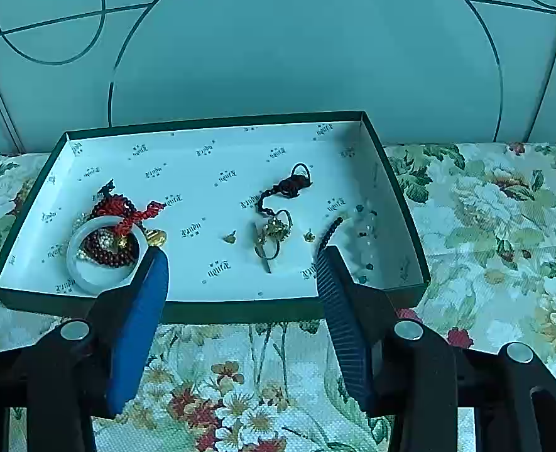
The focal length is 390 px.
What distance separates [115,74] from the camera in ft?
1.249

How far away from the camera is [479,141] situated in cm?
46.3

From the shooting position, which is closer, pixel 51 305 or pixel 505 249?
pixel 51 305

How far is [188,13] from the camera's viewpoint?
33.4cm

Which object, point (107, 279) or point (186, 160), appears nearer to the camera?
point (107, 279)

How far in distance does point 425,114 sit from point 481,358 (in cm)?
40.8

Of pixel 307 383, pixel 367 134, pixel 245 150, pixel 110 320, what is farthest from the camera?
pixel 245 150

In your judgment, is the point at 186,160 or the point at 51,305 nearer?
the point at 51,305

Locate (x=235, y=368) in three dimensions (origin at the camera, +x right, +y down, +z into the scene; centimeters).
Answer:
(-2.7, 9.8, 25.2)

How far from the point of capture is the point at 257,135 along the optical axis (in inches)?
15.61

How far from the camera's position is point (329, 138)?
15.93 inches

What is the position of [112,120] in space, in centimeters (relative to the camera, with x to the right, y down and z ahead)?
(-20.1, -12.4, 42.7)

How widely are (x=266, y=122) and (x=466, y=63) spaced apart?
244 mm

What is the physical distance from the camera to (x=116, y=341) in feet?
0.254

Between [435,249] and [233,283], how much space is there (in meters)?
0.171

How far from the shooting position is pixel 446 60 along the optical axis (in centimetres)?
37.8

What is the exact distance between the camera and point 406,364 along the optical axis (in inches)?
3.05

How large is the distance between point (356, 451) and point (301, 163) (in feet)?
0.891

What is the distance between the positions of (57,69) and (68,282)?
255 mm

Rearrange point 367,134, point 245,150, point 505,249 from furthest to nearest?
point 245,150 > point 367,134 > point 505,249

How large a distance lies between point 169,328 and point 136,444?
9.1 cm

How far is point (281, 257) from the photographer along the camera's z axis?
0.309 m

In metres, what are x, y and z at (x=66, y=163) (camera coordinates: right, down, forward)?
(-0.232, -0.063, 0.379)
